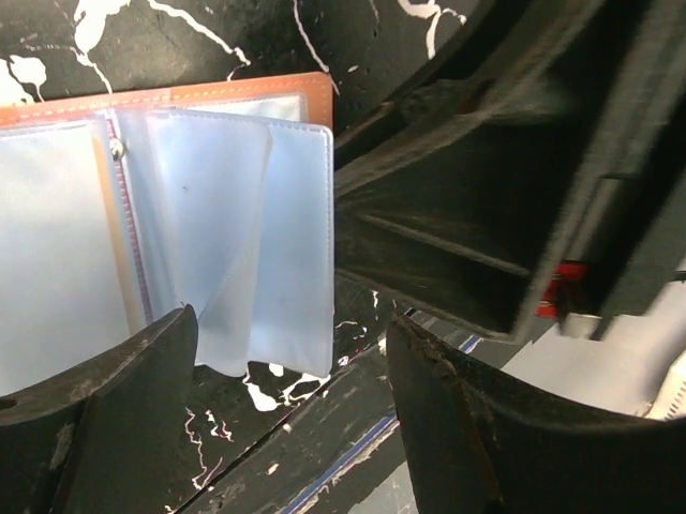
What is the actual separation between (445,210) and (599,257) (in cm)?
3.7

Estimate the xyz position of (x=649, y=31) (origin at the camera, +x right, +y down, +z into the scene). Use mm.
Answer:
(49, -36, 80)

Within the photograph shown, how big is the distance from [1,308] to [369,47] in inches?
6.03

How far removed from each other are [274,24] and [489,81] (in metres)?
0.083

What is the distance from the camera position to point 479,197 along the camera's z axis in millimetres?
120

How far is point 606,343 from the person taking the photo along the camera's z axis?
482 millimetres

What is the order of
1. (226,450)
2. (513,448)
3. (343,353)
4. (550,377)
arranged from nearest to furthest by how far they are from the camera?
1. (513,448)
2. (226,450)
3. (343,353)
4. (550,377)

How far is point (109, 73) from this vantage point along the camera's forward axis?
12.5cm

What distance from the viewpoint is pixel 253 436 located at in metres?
0.225

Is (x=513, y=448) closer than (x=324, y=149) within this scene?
Yes

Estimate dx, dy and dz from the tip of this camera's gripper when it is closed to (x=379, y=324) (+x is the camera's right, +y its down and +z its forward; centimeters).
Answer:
(3.7, 1.7, 10.1)

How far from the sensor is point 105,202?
0.441 ft

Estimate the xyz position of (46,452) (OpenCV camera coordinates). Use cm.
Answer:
(-3.9, 2.6, 5.7)

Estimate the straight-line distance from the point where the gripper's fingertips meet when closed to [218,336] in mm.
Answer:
25

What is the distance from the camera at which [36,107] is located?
4.56 inches

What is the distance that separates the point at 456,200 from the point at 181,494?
7.42 inches

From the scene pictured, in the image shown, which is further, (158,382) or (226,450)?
(226,450)

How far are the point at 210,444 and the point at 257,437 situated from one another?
0.085ft

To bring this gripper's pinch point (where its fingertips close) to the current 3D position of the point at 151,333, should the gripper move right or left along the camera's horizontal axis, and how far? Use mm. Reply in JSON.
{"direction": "left", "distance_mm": 30}

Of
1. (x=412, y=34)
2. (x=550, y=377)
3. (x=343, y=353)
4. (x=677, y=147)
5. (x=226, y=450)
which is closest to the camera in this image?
(x=677, y=147)

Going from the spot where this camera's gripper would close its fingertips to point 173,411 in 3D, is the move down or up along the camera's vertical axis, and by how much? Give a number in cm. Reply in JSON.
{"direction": "down", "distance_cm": 2.1}

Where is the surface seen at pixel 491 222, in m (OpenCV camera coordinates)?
(0.037, -0.009, 0.122)

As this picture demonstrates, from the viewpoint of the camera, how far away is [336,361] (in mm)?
239

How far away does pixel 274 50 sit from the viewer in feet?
0.502

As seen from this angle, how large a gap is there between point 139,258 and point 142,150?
3.6cm

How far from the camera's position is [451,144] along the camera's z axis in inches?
4.46

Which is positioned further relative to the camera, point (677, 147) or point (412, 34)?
point (412, 34)
